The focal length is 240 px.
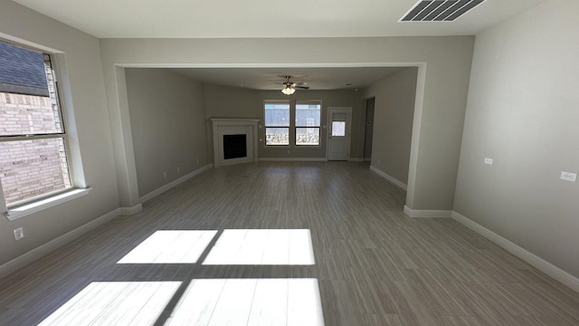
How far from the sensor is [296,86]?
6.76 m

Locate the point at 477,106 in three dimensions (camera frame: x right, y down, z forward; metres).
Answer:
(2.61, -0.78, 3.29)

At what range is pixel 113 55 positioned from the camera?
3.46 metres

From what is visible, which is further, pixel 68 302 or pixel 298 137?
pixel 298 137

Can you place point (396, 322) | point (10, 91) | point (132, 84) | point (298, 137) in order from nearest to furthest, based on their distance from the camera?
point (396, 322), point (10, 91), point (132, 84), point (298, 137)

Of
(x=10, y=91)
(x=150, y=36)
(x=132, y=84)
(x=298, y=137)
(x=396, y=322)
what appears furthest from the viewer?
(x=298, y=137)

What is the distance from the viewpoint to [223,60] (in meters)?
3.47

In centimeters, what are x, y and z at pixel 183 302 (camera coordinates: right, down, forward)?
(-90, 118, 200)

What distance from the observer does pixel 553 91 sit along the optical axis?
2340mm

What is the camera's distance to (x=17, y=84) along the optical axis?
2.52 metres

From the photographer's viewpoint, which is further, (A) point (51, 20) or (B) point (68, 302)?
(A) point (51, 20)

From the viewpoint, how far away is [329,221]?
3.63 m

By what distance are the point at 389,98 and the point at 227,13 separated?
4970mm

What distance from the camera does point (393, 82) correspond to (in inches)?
236

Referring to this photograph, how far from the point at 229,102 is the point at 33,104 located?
581 centimetres

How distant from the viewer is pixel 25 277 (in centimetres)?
230

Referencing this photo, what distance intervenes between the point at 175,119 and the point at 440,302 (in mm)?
5818

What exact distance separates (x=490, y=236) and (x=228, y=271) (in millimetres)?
3294

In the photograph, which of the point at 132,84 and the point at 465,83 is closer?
the point at 465,83

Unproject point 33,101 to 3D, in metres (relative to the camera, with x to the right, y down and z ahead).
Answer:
(-2.91, -0.70, 2.70)

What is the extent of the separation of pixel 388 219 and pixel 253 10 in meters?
3.40

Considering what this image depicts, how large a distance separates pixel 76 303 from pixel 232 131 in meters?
6.72

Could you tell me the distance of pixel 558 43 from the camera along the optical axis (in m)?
2.29
